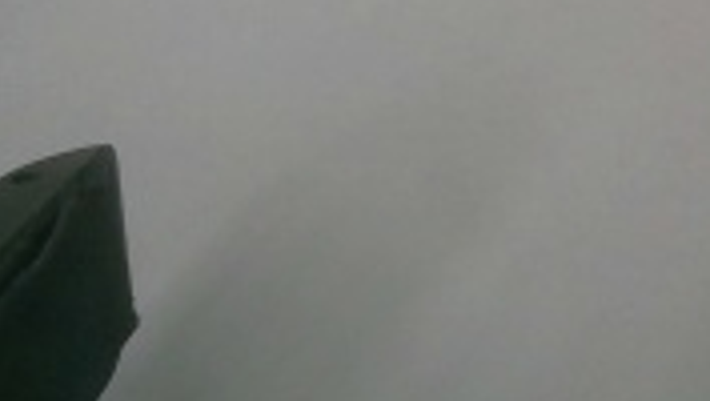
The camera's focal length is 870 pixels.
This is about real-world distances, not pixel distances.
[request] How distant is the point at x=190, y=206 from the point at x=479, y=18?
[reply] approx. 65 mm
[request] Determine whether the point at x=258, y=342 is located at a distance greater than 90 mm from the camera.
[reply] yes
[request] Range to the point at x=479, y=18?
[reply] approx. 163 mm
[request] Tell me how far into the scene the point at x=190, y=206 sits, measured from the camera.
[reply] approx. 142 mm
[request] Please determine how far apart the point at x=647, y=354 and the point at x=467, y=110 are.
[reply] approx. 53 mm
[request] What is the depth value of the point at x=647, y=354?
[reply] approx. 152 mm
